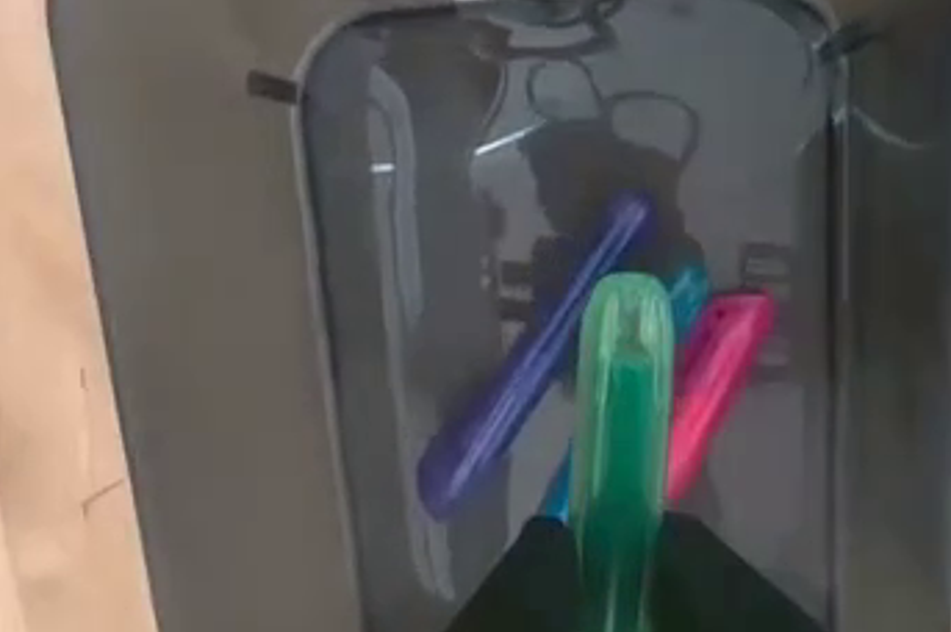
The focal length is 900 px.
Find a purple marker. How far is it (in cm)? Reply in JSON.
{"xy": [478, 436], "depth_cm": 20.5}
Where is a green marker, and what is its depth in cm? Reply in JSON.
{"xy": [625, 331], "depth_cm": 9.7}
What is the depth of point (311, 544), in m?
0.210
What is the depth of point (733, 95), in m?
0.197
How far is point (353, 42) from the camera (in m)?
0.201
